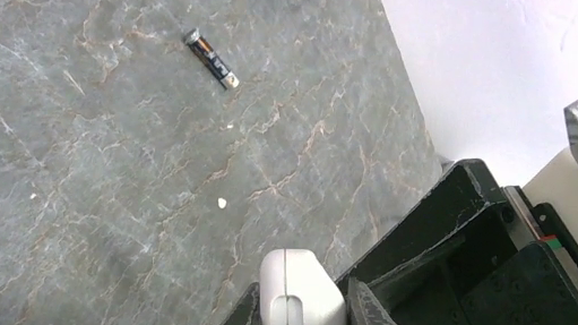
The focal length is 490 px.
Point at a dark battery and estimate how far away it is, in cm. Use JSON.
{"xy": [198, 44], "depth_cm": 29.5}
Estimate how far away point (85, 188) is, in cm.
21.8
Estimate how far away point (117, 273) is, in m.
0.22
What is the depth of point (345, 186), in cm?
43.6
